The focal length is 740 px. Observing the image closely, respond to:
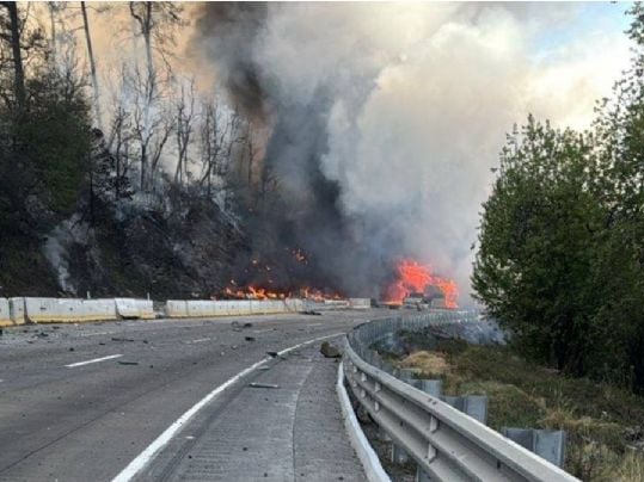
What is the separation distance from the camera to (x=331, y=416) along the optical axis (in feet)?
34.0

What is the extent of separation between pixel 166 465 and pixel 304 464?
4.22 feet

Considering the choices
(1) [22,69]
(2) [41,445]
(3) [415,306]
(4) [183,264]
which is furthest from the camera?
(3) [415,306]

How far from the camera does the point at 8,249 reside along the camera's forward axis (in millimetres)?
43825

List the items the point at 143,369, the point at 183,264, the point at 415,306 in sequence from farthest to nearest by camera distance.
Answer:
the point at 415,306 > the point at 183,264 > the point at 143,369

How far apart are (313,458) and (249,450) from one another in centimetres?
76

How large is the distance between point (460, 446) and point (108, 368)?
1162 cm

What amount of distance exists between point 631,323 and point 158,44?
48840mm

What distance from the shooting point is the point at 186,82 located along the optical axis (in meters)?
71.2

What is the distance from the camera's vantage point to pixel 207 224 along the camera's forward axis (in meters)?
63.8

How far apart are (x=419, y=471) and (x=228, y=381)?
352 inches

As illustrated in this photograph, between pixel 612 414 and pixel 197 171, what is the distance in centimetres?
5833

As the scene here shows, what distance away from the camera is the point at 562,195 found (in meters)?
29.1

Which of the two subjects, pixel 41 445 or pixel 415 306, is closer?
pixel 41 445

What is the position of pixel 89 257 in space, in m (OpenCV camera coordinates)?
(-15.28, 1.06, 48.56)

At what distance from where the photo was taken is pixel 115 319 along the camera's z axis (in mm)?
33131

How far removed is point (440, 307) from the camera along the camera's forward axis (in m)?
77.0

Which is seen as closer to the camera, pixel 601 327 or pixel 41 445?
pixel 41 445

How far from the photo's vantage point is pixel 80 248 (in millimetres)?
48439

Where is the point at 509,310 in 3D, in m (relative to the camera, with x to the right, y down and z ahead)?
(7.52, 2.80, 29.63)

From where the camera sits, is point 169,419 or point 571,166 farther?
point 571,166

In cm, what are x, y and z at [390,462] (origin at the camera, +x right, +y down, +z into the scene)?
(68, 222, 740)

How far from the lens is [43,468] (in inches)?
255
